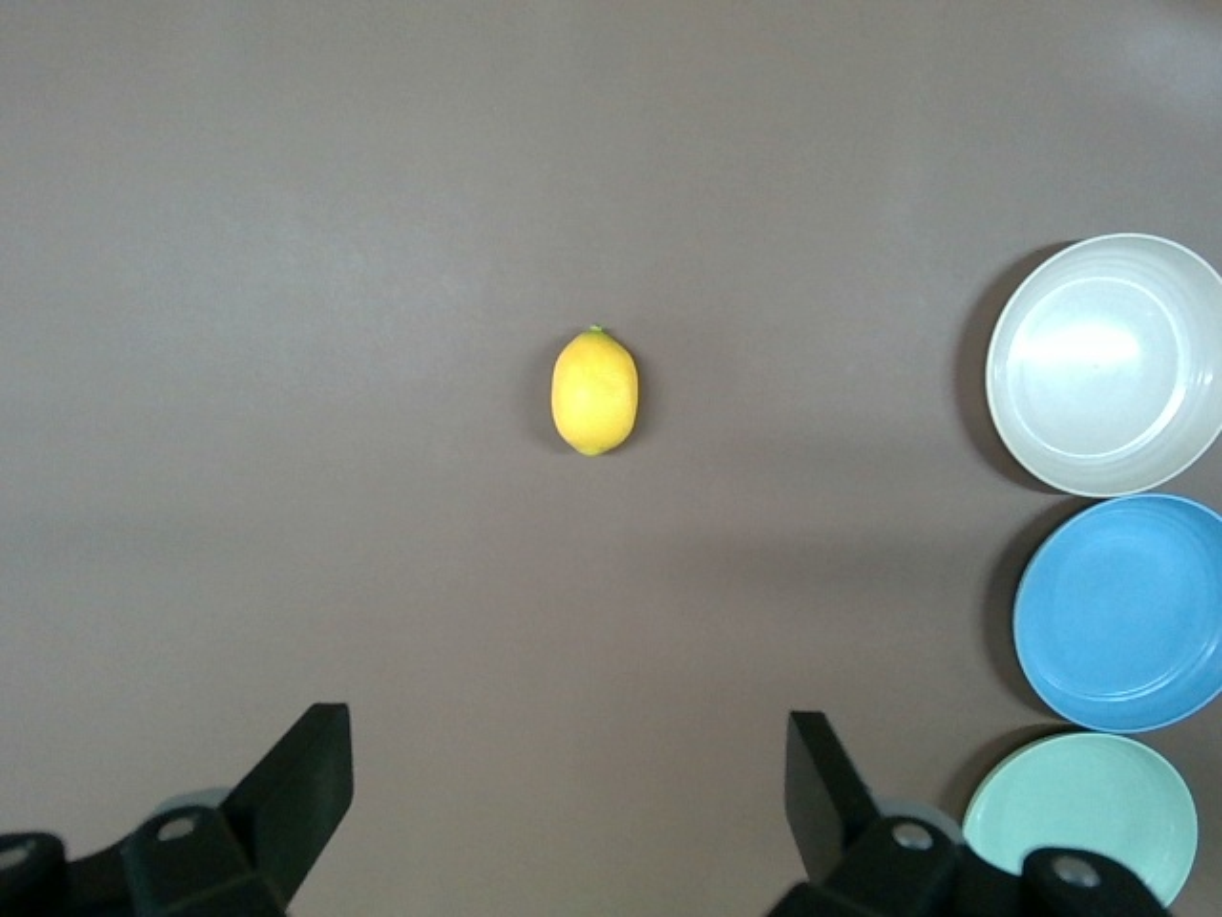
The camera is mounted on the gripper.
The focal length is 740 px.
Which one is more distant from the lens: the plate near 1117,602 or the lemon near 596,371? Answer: Between the plate near 1117,602 and the lemon near 596,371, the object deeper in the scene is the plate.
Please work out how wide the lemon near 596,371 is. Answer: The span of the lemon near 596,371 from edge to edge is 59 mm.
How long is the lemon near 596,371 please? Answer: At its longest, the lemon near 596,371 measures roughly 92 mm.
